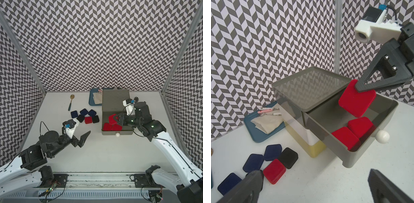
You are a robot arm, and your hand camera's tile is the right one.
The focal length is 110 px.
Question: Is the chest at 306,88 nearer to the camera than the surface at 320,137, or the other way round? Answer in a sentence.
Answer: The surface at 320,137 is nearer.

Question: What's the camera depth reading for the surface at 368,38? Answer in a sentence.
Answer: The camera is 24.5 cm from the surface at 368,38.

Question: 93 cm: is the surface at 305,145 farther than that from the camera? Answer yes or no.
Answer: No.

Question: Which one's nearer, the surface at 278,159 or the surface at 252,78? Tell me briefly.
Answer: The surface at 278,159.

